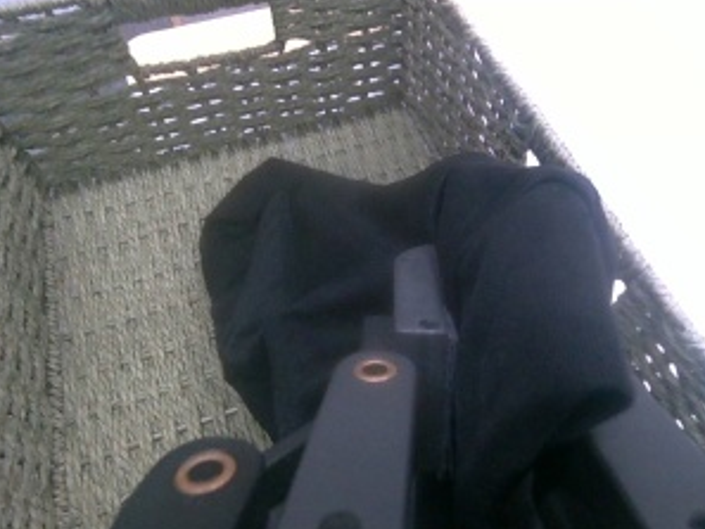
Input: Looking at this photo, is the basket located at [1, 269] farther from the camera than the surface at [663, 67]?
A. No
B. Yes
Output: A. No
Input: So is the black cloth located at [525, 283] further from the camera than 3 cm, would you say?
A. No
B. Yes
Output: B. Yes
